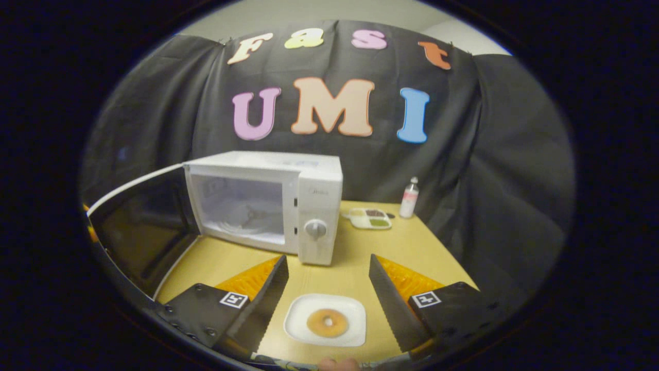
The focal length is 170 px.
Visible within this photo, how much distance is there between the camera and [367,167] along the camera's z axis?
76.1 cm

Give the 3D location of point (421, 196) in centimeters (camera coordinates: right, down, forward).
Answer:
(48.7, 4.4, 78.8)

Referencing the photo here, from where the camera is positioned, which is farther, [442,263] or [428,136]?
[428,136]

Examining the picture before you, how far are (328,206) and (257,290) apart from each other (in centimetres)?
24.6

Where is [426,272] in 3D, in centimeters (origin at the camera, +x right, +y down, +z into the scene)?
(26.3, 26.3, 34.5)

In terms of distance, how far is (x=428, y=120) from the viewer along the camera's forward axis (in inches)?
25.57

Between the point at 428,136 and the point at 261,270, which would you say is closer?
the point at 261,270

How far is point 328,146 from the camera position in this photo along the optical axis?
73.9 centimetres

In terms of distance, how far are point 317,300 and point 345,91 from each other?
2.829 feet

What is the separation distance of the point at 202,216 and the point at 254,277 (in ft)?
1.442

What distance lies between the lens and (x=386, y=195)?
80.2cm

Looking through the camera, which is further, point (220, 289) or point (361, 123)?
point (361, 123)

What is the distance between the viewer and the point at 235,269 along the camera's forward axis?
31.7cm

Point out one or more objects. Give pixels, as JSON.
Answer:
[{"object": "small white square plate", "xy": [304, 322]}, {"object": "round golden-brown bun", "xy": [327, 323]}]

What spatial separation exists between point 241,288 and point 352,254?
40.2cm

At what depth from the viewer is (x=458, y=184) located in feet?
2.463

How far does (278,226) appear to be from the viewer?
1.511ft

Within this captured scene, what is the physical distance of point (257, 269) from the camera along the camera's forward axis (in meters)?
0.108
